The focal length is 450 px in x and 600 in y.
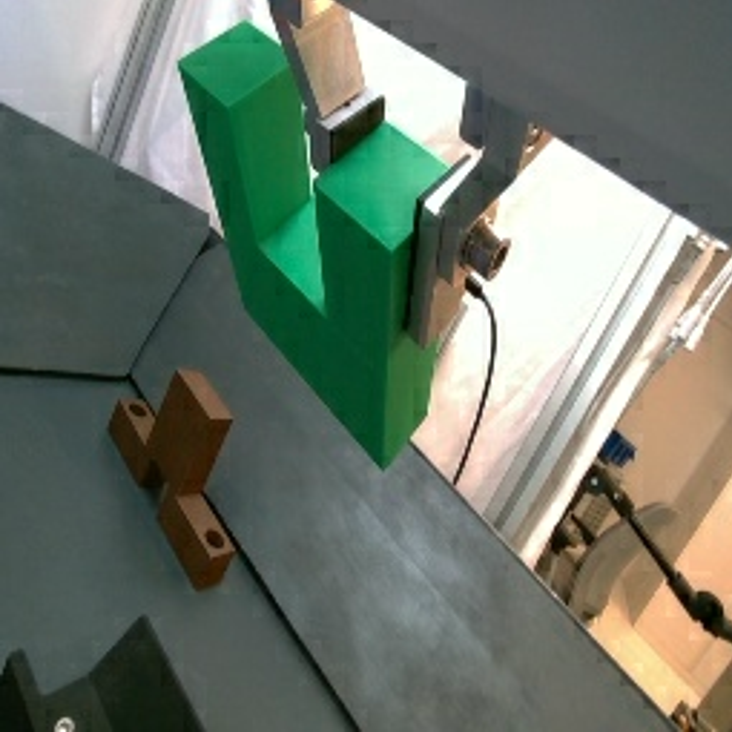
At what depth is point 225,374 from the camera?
0.563m

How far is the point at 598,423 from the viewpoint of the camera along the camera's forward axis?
0.684 meters

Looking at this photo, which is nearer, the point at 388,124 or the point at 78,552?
the point at 388,124

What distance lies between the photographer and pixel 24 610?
0.974 feet

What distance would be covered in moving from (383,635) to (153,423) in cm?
28.8

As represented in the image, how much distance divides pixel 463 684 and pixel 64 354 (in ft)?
1.585

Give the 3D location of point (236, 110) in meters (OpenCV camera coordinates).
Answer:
(-0.042, -0.062, 0.144)

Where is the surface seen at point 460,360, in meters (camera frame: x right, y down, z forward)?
(0.133, -0.006, 0.637)

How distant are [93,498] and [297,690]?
0.223 metres

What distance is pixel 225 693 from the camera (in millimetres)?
342

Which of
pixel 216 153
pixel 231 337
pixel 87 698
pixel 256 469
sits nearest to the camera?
pixel 216 153

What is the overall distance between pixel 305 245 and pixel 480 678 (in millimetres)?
364

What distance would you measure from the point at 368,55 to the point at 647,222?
463mm

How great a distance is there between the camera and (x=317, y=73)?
12.0 centimetres

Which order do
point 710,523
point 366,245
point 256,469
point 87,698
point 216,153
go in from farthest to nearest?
point 710,523 → point 256,469 → point 87,698 → point 216,153 → point 366,245

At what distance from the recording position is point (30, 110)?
0.876 m

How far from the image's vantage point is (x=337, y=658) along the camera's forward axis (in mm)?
411

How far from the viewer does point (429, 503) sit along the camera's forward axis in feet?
1.604

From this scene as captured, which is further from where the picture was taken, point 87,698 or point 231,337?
point 231,337

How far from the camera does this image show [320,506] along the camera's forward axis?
0.481 metres

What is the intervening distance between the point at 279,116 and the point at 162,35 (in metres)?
1.000

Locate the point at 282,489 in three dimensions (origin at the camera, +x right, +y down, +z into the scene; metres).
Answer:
(-0.091, 0.101, 0.490)
